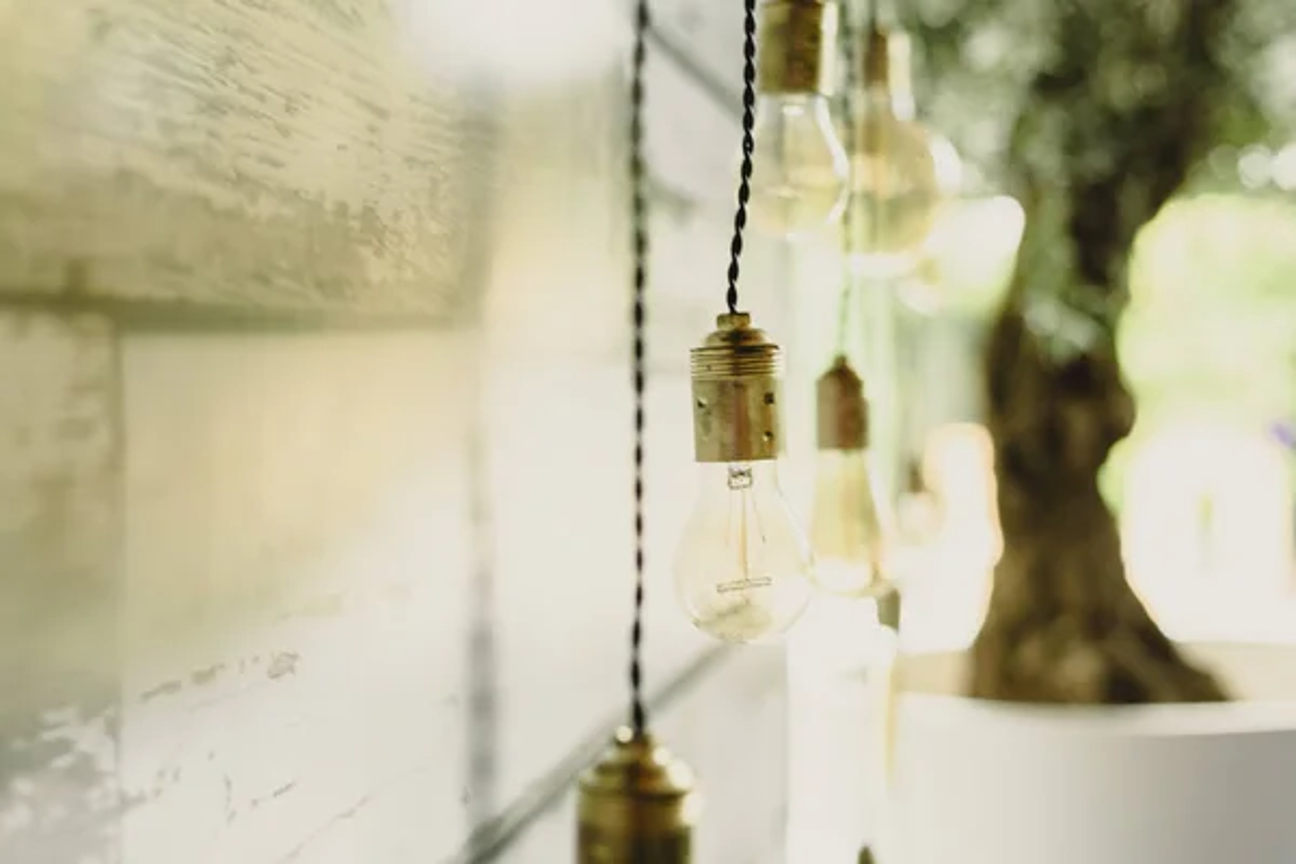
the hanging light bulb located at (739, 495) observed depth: 1.036 metres
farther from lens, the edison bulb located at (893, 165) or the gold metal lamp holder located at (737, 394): the edison bulb
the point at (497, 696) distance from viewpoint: 1.133 metres
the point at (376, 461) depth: 0.989 metres
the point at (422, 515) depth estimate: 1.037 metres
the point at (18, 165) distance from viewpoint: 0.773 metres
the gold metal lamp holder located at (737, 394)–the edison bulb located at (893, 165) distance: 0.483 metres
